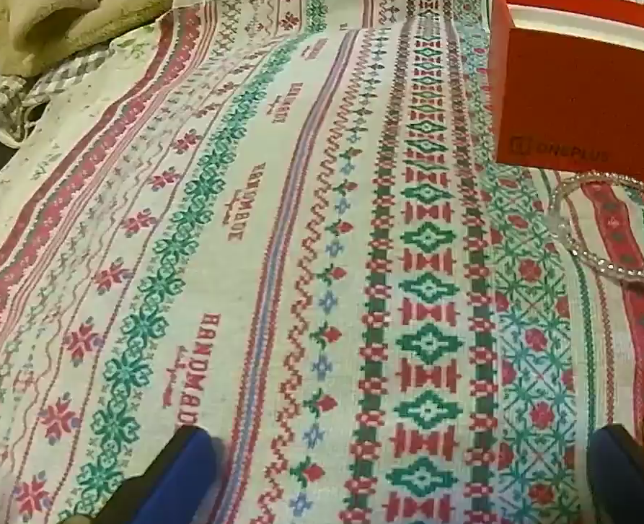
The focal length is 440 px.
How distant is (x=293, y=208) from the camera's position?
160 millimetres

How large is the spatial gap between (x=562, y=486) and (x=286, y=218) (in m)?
0.121

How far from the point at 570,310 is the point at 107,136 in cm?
29.9

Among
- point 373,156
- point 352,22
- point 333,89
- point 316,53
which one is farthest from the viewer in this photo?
point 352,22

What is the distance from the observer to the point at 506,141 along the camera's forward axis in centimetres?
15.6

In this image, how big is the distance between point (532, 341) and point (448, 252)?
3.9 centimetres

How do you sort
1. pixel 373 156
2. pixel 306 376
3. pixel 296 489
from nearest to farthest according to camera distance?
pixel 296 489
pixel 306 376
pixel 373 156

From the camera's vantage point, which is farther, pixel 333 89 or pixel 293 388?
pixel 333 89

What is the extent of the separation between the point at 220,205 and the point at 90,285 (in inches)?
2.42

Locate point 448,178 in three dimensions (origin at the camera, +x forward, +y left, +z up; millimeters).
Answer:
(156, -45, 31)

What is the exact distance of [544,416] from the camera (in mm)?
94

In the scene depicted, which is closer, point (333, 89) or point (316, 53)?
point (333, 89)

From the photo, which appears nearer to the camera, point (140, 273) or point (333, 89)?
point (140, 273)

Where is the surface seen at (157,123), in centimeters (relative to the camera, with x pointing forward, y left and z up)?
(25.8, 10.5, 8.7)

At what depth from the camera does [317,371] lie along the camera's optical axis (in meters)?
0.115

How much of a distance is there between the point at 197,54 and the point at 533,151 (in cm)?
30.9

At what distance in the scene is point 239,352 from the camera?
0.409 feet

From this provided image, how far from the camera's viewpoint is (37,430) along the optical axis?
12.1 cm

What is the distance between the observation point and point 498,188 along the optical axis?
15.0 centimetres

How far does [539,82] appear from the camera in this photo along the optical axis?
0.134m

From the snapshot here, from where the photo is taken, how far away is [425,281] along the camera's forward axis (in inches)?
5.02

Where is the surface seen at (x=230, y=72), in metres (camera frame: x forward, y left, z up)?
(0.271, 0.064, 0.124)

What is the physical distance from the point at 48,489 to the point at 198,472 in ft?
0.203
